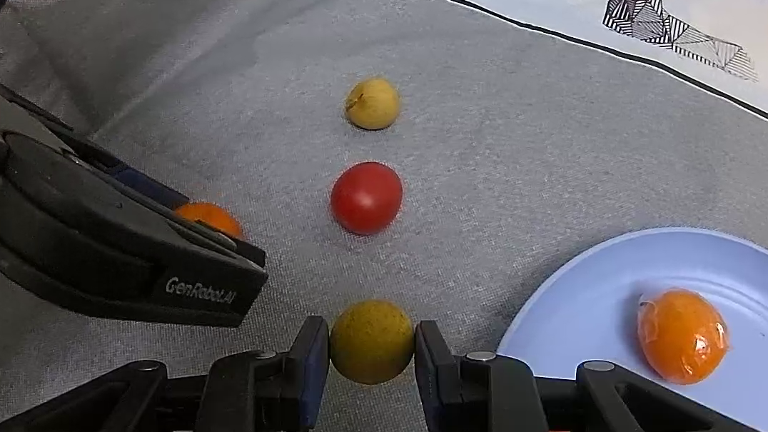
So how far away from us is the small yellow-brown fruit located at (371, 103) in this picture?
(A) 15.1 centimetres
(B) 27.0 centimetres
(B) 27.0 centimetres
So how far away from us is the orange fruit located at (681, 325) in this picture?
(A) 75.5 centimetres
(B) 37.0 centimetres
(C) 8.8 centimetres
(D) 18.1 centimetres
(D) 18.1 centimetres
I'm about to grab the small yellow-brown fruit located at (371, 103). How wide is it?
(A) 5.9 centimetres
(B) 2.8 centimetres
(B) 2.8 centimetres
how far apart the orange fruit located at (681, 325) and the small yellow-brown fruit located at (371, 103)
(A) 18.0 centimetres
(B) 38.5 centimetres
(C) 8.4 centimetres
(A) 18.0 centimetres
